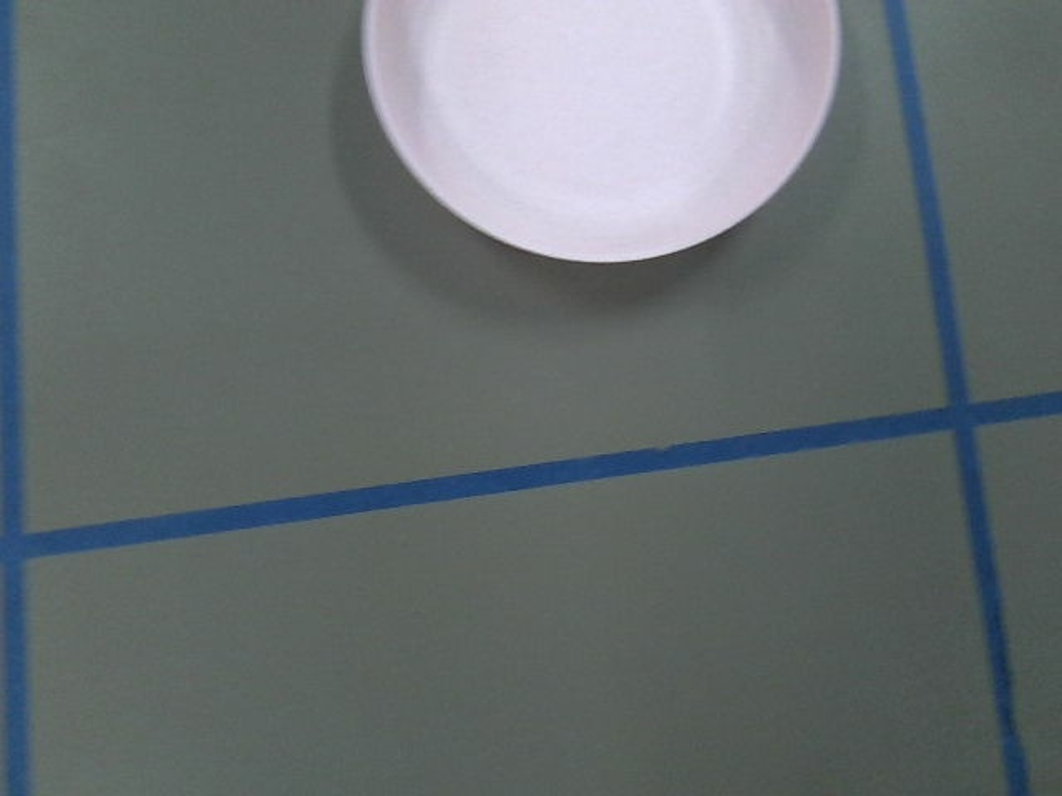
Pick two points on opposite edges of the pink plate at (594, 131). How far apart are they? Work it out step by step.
Actual span ≈ 18.1 cm
Edge pixels: (385, 131), (818, 131)
Span in the image = 818 - 385 = 433 px
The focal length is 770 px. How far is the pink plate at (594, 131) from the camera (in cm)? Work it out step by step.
Distance = focal length · actual span / span in the image = 770 · 18.1 / 433 = 32.2 cm
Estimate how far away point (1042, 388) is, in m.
0.347
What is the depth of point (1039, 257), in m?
0.353
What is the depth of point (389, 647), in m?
0.320
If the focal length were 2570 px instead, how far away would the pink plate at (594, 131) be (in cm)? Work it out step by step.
Distance = focal length · actual span / span in the image = 2570 · 18.1 / 433 = 107.4 cm
